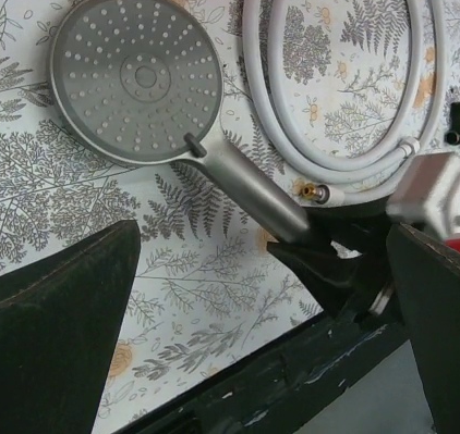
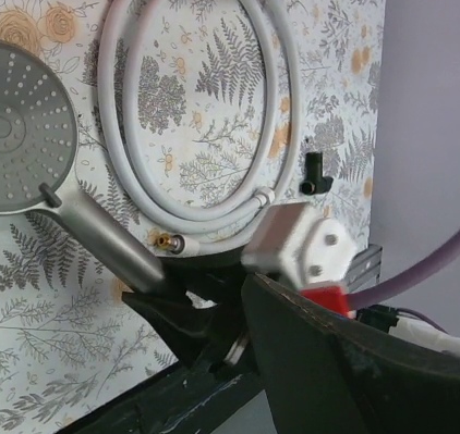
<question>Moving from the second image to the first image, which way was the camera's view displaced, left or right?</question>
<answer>left</answer>
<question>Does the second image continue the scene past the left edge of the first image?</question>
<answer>no</answer>
